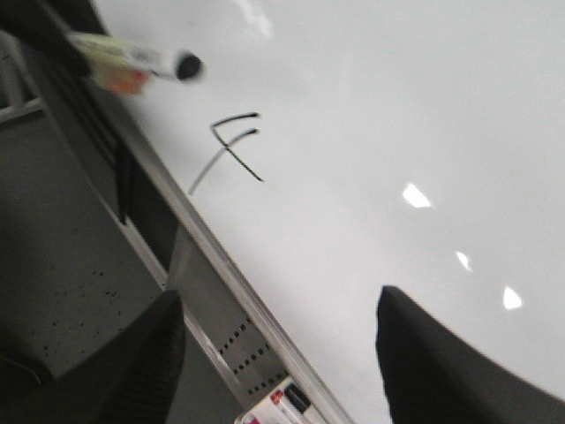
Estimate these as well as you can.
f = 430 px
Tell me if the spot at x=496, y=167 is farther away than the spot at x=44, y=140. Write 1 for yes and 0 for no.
0

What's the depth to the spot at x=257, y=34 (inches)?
Looking through the camera, the spot at x=257, y=34 is about 14.4 in away.

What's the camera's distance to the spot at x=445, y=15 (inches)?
In camera coordinates, the spot at x=445, y=15 has a depth of 12.0 in.

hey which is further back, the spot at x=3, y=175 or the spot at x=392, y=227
Depth comparison of the spot at x=3, y=175 and the spot at x=392, y=227: the farther is the spot at x=3, y=175.

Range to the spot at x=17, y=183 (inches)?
The camera sees the spot at x=17, y=183 at a depth of 48.4 in.

